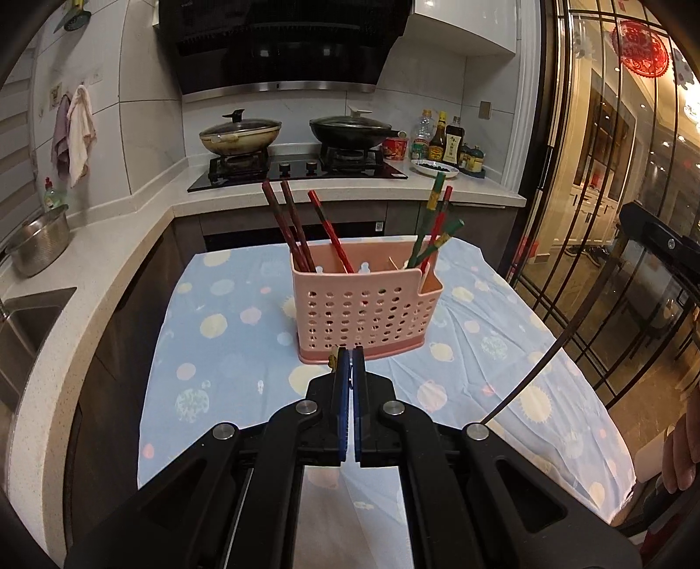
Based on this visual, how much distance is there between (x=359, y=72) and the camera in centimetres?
92.3

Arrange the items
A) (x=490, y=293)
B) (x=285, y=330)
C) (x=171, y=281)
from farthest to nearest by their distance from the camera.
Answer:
1. (x=171, y=281)
2. (x=490, y=293)
3. (x=285, y=330)

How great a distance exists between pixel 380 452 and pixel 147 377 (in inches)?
24.65

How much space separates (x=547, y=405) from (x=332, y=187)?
74.2 cm

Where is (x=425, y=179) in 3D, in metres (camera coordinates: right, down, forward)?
(0.283, -0.394, 0.932)

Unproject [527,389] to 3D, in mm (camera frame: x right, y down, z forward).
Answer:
(266, 158, 317)

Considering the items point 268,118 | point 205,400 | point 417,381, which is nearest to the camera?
point 205,400

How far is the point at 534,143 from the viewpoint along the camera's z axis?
825mm

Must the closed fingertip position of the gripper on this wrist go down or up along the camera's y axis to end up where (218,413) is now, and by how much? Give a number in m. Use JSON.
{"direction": "down", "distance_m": 0.121}

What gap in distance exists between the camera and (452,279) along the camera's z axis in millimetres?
529

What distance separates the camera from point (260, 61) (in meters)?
0.78

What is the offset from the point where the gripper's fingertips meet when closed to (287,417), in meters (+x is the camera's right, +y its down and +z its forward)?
(-0.019, 0.006, -0.058)

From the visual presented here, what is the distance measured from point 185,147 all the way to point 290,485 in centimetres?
142.5

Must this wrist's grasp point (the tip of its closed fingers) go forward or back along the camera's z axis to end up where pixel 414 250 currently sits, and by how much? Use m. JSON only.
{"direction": "forward", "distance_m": 0.147}

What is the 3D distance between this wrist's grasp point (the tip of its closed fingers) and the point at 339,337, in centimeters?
19.9

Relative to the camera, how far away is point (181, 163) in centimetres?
96.0

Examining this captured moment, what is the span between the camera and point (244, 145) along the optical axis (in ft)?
2.60

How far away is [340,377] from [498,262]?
128.1 centimetres

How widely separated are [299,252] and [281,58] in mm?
1050

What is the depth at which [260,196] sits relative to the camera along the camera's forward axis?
0.71 meters

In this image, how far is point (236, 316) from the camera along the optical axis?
0.40 meters

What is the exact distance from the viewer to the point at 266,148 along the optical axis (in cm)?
99.1

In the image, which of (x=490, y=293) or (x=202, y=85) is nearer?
(x=490, y=293)

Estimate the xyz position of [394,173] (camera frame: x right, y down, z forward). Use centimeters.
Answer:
(16.1, -40.4, 91.7)

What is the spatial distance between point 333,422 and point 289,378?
271 mm
